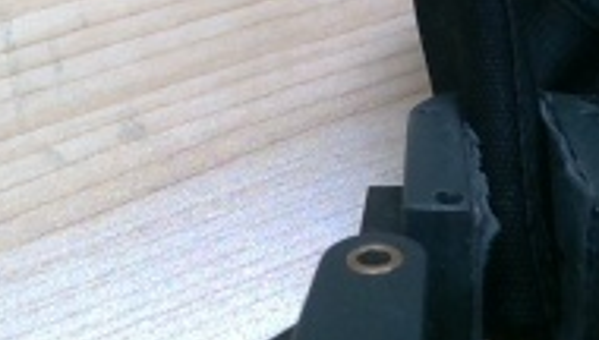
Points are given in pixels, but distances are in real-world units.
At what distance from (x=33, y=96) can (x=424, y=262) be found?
4.50 inches

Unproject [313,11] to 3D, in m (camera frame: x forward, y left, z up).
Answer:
(0.163, -0.004, 0.038)

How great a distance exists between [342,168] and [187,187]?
0.031m

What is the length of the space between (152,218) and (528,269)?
8.3 cm

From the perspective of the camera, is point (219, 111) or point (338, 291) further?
point (219, 111)

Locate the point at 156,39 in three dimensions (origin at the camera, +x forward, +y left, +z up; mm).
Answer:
(162, 32, 30)

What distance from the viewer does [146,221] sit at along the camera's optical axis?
0.145 metres

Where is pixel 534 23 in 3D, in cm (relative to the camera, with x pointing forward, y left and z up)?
(14.2, -5.1, 3.2)

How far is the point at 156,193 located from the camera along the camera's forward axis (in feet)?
0.482

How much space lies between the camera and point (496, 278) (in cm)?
8.7

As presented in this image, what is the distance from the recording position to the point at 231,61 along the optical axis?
158 mm

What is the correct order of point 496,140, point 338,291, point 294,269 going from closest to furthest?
point 338,291, point 496,140, point 294,269

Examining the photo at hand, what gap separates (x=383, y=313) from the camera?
0.064 meters

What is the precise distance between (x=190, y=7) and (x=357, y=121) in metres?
0.049

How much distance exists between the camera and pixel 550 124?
0.296 ft

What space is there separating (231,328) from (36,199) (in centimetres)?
4.7

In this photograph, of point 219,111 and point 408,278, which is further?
point 219,111

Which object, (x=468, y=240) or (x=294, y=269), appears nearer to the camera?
(x=468, y=240)

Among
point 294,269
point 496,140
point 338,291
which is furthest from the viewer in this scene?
point 294,269

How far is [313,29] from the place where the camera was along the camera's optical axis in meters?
0.161

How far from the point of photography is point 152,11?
0.165 m

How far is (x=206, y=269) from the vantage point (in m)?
0.140

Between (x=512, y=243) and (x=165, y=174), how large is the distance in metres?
0.083
